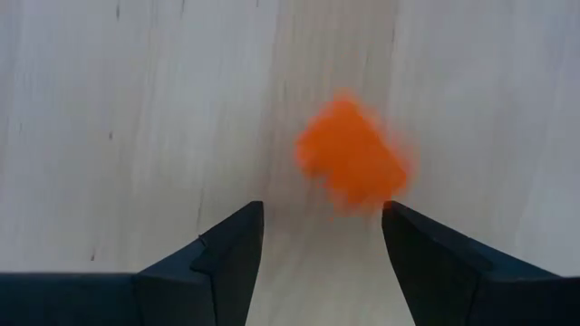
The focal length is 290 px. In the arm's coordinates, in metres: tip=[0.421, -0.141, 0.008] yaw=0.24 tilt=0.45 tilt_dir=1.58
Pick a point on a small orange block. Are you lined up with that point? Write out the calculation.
Small orange block: at (352, 163)
Where the gripper would land: (316, 216)
Offset right in the image ≈ 0.014 m
Offset up in the image ≈ 0.020 m
Image right, in the arm's axes = (cos(yaw), sin(yaw)) = (cos(0.24), sin(0.24)) = (0.971, 0.238)
Image up, in the arm's axes = (-sin(yaw), cos(yaw)) = (-0.238, 0.971)
Move = offset right × image right + offset up × image up = 0.014 × (0.971, 0.238) + 0.020 × (-0.238, 0.971) = (0.009, 0.023) m
New position = tip + move = (0.421, -0.141) + (0.009, 0.023) = (0.430, -0.118) m
Length of the move = √(0.009² + 0.023²) = 0.025 m
Lined up (within 0.02 m)? 0.025 ≥ 0.02, so no
